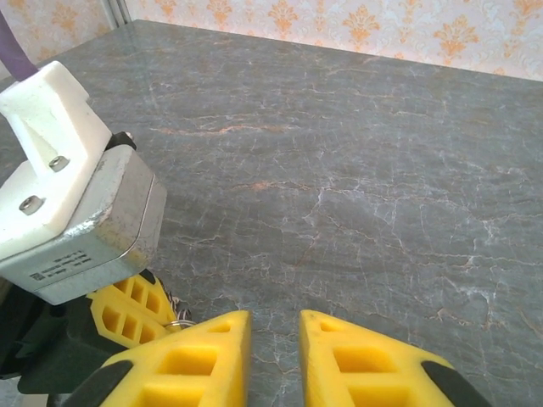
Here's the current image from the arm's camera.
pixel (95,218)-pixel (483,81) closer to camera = pixel (95,218)
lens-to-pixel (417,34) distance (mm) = 496
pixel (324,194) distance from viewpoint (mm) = 324
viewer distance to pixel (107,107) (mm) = 473
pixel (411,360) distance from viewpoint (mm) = 63
